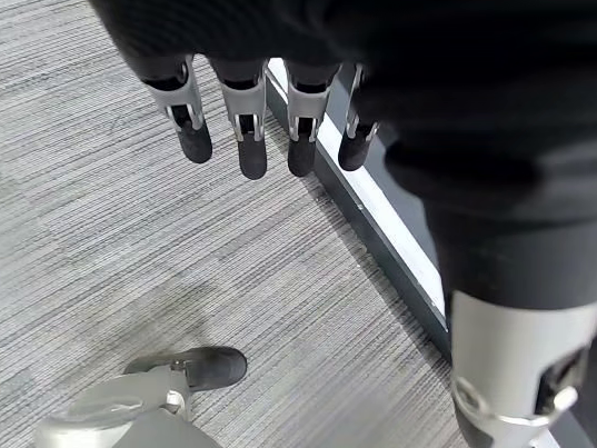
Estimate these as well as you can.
Along the camera's viewing axis, how much farther is the spot at pixel (316, 176) than the spot at pixel (126, 275)?
4.8 inches

Please compute the straight-line distance between the spot at pixel (188, 36) and the spot at pixel (256, 237).
20.9 inches

i need the depth for the spot at pixel (150, 42)
3.0 inches

